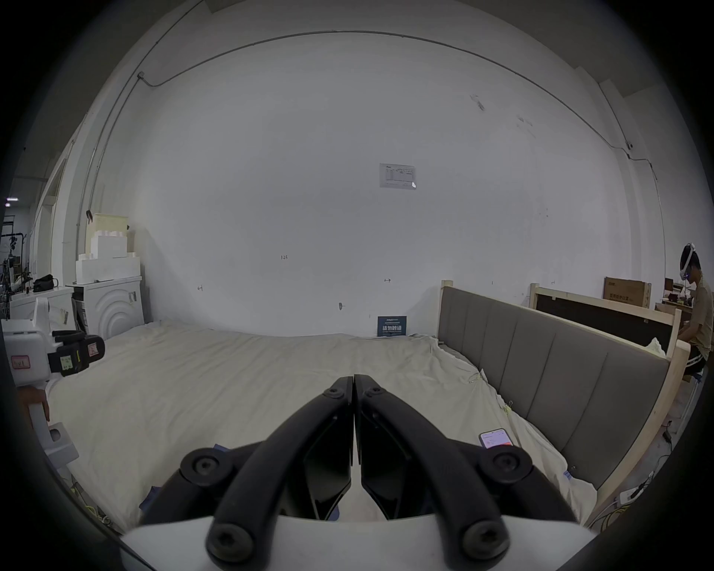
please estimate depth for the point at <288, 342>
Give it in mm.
1059 millimetres
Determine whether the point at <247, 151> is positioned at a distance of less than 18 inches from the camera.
Nope
